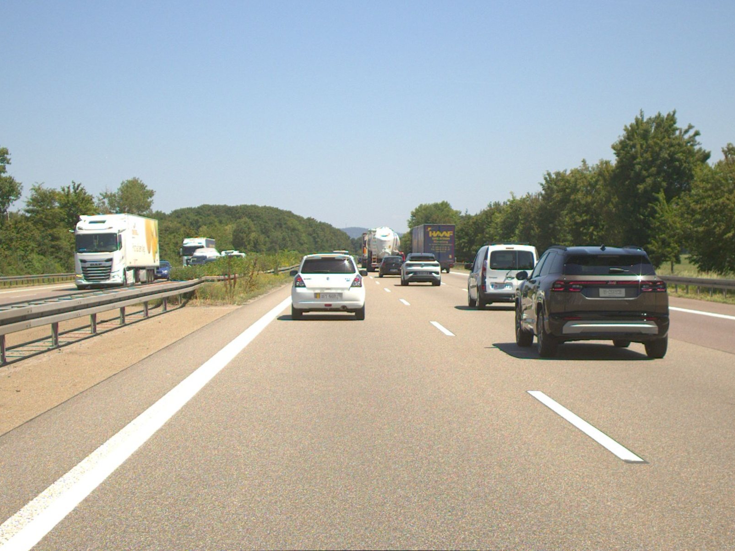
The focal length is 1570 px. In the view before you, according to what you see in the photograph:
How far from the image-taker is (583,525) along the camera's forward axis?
9.02 m

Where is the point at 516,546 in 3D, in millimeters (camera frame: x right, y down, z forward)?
(782, 1416, 8284)

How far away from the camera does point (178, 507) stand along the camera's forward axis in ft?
31.3

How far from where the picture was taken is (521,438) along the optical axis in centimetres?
1316

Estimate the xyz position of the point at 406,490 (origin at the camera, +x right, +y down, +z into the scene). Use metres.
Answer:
(0.25, 1.39, 10.21)

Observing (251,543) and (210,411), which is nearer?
(251,543)

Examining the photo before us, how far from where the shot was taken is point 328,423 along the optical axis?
14.1 m

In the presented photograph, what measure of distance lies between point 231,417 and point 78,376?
15.3 feet

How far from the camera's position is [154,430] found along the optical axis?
1346 centimetres

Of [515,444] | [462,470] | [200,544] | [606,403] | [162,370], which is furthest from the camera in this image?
[162,370]

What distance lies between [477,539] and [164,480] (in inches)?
112

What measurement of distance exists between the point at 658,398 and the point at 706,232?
6315cm

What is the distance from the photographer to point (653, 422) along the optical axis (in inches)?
573

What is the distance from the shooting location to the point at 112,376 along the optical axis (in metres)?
19.1

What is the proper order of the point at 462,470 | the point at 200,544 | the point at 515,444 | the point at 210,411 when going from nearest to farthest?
the point at 200,544, the point at 462,470, the point at 515,444, the point at 210,411

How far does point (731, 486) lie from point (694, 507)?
879 mm

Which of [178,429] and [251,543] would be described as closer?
[251,543]

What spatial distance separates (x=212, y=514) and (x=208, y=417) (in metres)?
5.56

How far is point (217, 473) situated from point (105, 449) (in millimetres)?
1530

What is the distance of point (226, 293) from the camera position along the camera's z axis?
1842 inches

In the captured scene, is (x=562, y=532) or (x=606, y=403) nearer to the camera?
(x=562, y=532)

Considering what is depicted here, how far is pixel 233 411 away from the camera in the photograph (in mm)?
15307

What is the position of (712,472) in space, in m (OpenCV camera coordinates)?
(2.44, 1.39, 11.17)
